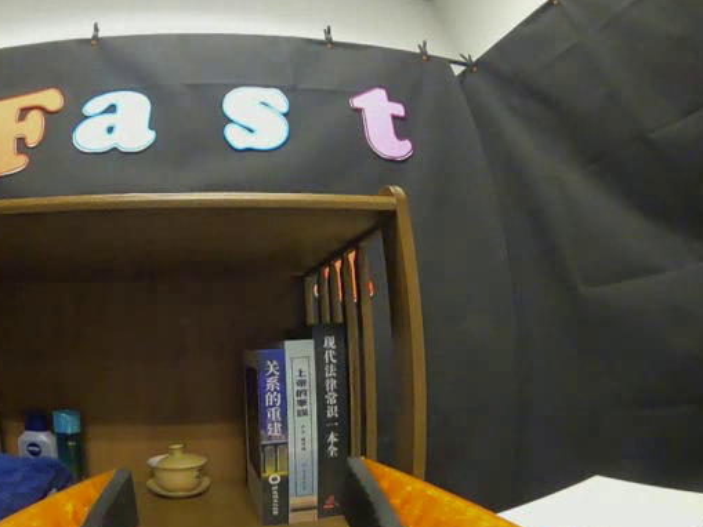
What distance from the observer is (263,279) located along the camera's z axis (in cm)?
75.5

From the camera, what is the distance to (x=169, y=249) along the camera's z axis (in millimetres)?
522

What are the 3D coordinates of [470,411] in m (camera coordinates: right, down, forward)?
(0.381, 0.497, 1.276)

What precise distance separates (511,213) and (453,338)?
0.541m

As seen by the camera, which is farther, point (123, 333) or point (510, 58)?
point (510, 58)

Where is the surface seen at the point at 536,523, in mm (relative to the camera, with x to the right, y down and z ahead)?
(350, 480, 598)

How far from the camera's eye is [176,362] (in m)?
0.676

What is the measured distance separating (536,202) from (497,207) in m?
0.188

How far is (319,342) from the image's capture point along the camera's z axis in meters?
0.533

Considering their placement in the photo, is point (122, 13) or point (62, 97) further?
point (122, 13)

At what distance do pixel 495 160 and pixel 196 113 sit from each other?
3.433 ft

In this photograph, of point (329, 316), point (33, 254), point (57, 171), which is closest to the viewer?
point (33, 254)

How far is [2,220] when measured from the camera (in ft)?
1.117

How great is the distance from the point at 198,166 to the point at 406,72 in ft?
3.159

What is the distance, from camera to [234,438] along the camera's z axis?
0.677m

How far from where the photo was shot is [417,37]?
6.531 ft

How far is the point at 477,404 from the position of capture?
50.77 inches

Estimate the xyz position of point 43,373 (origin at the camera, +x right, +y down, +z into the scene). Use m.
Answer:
(-0.492, 0.206, 0.591)

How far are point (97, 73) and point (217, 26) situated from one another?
2.073 ft

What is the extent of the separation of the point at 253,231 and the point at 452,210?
109.3cm

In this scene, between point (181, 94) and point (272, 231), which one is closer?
point (272, 231)

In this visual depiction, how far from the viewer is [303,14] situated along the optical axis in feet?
5.788

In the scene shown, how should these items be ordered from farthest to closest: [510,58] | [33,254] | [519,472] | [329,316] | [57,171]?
[510,58] → [519,472] → [57,171] → [329,316] → [33,254]
